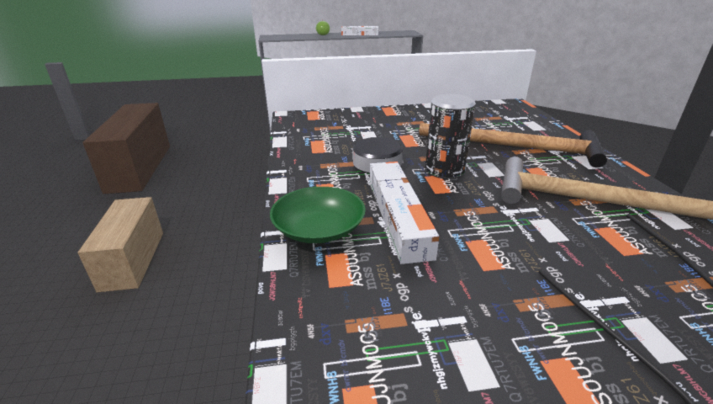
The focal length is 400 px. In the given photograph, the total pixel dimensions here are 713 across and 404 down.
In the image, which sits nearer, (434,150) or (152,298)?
(434,150)

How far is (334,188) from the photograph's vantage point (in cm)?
56.6

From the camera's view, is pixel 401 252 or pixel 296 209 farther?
pixel 296 209

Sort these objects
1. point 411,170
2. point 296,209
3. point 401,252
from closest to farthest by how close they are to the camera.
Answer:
point 401,252, point 296,209, point 411,170

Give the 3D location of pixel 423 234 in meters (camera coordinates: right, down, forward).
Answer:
(0.077, 0.037, 0.457)

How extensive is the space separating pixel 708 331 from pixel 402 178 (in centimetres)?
36.8

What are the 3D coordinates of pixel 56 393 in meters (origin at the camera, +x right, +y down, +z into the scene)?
(-0.957, 0.610, 1.273)

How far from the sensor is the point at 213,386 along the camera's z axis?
128.9cm

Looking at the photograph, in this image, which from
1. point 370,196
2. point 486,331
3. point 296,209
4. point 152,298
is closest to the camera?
point 486,331

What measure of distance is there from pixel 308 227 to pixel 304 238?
0.193 feet

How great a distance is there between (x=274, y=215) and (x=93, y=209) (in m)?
2.16

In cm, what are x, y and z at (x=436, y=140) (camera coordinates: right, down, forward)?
(12.5, -9.6, 61.8)

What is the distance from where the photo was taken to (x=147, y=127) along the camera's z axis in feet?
8.29

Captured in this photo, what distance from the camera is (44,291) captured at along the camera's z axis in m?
1.66

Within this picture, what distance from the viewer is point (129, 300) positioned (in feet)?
5.30

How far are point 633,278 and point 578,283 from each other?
6.6 centimetres

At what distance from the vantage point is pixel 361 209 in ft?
1.72

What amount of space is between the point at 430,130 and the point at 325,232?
0.798 ft

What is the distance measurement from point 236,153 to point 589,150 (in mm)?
2486

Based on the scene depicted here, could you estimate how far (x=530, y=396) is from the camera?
1.075 ft

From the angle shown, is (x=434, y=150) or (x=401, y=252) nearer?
(x=401, y=252)

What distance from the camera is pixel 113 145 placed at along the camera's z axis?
220.4 cm

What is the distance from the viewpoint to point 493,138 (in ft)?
2.46
